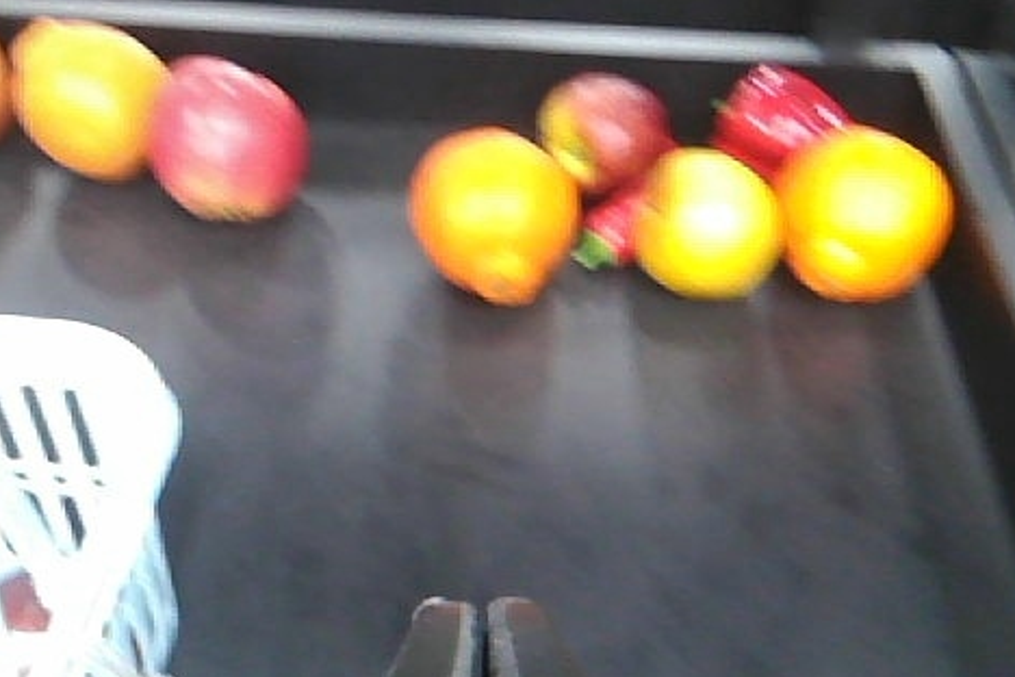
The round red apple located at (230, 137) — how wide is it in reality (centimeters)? roughly 9.3 cm
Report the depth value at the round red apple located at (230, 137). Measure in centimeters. roughly 64.5 cm
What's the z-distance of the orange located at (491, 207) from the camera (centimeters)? roughly 60.1 cm
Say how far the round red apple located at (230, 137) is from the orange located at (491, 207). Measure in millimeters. roughly 168 mm
